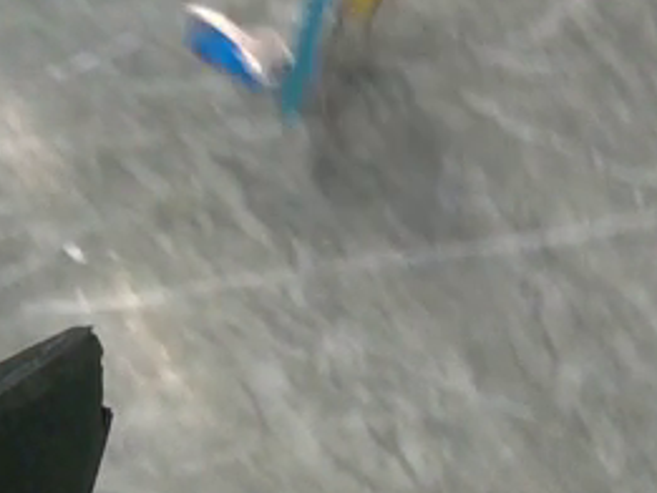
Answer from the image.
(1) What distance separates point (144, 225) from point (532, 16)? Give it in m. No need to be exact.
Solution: 0.24 meters.
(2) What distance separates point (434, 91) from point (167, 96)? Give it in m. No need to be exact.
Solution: 0.13 meters.
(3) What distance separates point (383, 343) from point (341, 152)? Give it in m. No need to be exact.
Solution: 0.10 meters.
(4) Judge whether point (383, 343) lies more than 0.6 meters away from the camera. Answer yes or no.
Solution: No.
